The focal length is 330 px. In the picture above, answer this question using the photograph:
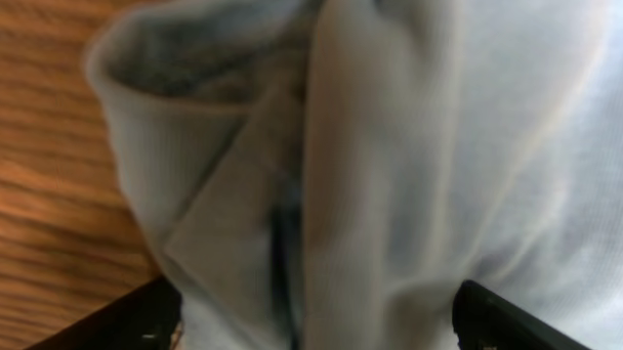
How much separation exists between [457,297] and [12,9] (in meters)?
0.134

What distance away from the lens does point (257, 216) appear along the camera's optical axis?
0.088 m

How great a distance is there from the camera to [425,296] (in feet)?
0.308

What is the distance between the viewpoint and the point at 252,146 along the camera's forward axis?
0.085 meters

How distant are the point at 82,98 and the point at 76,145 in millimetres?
12

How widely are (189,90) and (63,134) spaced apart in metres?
0.035

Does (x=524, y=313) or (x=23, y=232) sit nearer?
(x=524, y=313)

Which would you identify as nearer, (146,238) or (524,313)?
(524,313)

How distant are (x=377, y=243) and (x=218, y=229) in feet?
0.137

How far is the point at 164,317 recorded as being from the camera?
8.8cm

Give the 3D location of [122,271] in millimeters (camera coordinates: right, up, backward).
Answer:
(-54, -28, -96)

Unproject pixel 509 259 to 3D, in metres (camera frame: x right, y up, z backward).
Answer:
(0.055, -0.023, -0.090)

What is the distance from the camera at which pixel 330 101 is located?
3.15 inches

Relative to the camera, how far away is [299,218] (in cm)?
9.0

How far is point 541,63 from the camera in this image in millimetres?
77

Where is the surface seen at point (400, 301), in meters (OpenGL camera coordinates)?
(0.025, -0.036, -0.094)

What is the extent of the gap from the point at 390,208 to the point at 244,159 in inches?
1.56

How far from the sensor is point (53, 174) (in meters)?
0.088

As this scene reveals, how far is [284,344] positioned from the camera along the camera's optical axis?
0.318 feet

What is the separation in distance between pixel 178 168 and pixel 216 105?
19 millimetres
